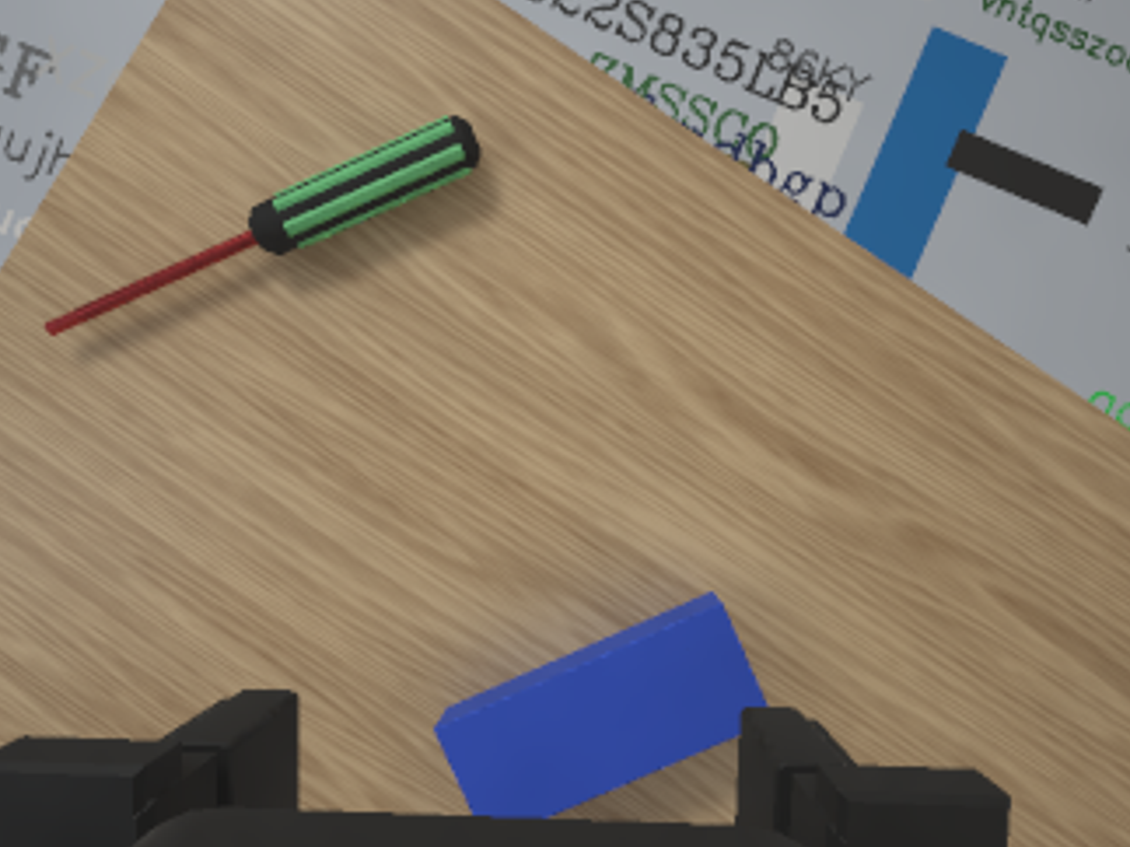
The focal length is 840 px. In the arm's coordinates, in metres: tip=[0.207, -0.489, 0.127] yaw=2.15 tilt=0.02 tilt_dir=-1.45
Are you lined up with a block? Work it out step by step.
Block: at (603, 715)
Going straight down, the gripper lands at: (553, 644)
Error right in the picture ≈ 0.015 m
Error up in the picture ≈ -0.015 m
Picture right, in the arm's axes = (cos(yaw), sin(yaw)) = (cos(2.15), sin(2.15)) = (-0.547, 0.837)
Picture up, in the arm's axes = (-sin(yaw), cos(yaw)) = (-0.837, -0.547)
Move = error right * picture right + error up * picture up = 0.015 * (-0.547, 0.837) + (-0.015) * (-0.837, -0.547) = (0.004, 0.021) m
New position = tip + move = (0.207, -0.489) + (0.004, 0.021) = (0.211, -0.468) m
Length of the move = sqrt(0.004^2 + 0.021^2) = 0.021 m
Lined up (within 0.02 m)? 0.021 >= 0.02, so no
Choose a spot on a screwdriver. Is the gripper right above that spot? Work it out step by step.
Screwdriver: at (320, 204)
Going straight down, the gripper lands at: (553, 644)
Error right in the picture ≈ -0.069 m
Error up in the picture ≈ 0.126 m
Picture right, in the arm's axes = (cos(yaw), sin(yaw)) = (cos(2.15), sin(2.15)) = (-0.547, 0.837)
Picture up, in the arm's axes = (-sin(yaw), cos(yaw)) = (-0.837, -0.547)
Move = error right * picture right + error up * picture up = -0.069 * (-0.547, 0.837) + 0.126 * (-0.837, -0.547) = (-0.068, -0.127) m
New position = tip + move = (0.207, -0.489) + (-0.068, -0.127) = (0.139, -0.616) m
Length of the move = sqrt((-0.068)^2 + (-0.127)^2) = 0.144 m
Lined up (within 0.02 m)? 0.144 >= 0.02, so no
